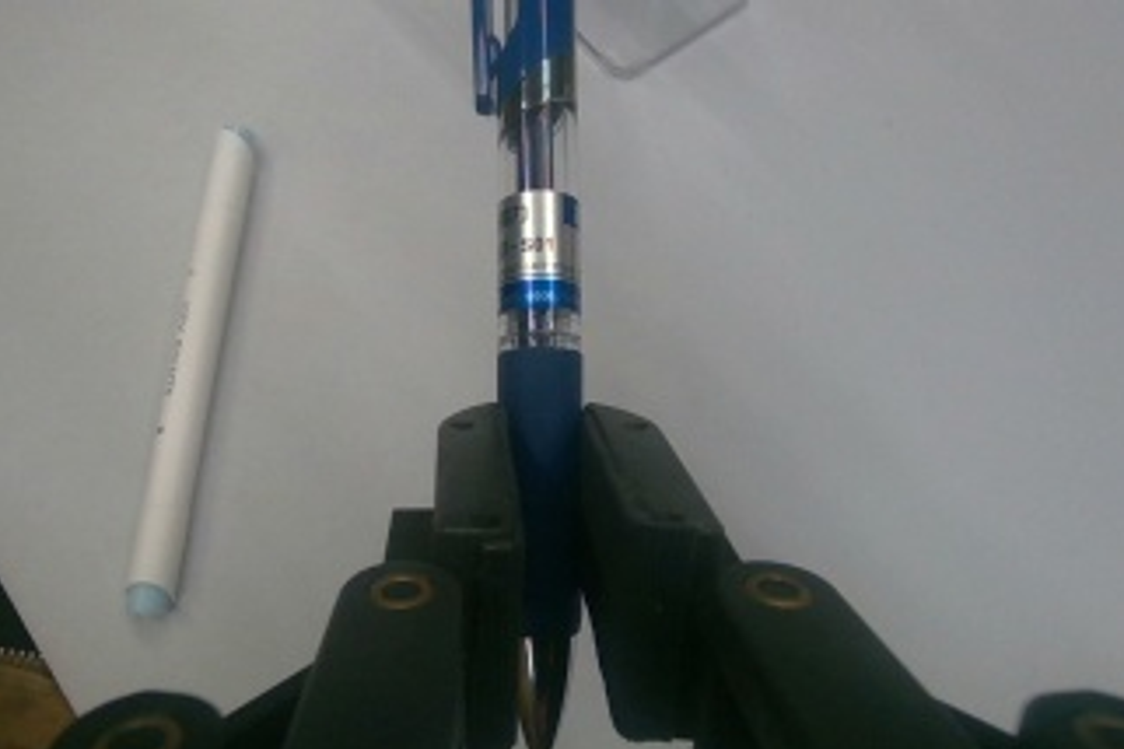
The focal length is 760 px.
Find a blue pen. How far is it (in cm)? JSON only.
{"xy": [523, 61], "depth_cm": 8.8}
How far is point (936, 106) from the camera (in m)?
0.246
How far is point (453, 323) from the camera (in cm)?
22.7
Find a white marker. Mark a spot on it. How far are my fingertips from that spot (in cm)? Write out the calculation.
Where the fingertips would meet: pixel (518, 464), depth ~ 11.2 cm
White marker: pixel (155, 561), depth ~ 19.9 cm
Ahead = object depth - fingertip depth = 19.9 - 11.2 = 8.7 cm
Right of the fingertips ~ -8.8 cm
Down from the fingertips ~ 3.1 cm
Total distance = sqrt(ahead**2 + right**2 + down**2) = sqrt(8.7**2 + (-8.8)**2 + 3.1**2) = 12.8 cm
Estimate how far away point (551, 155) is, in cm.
8.7
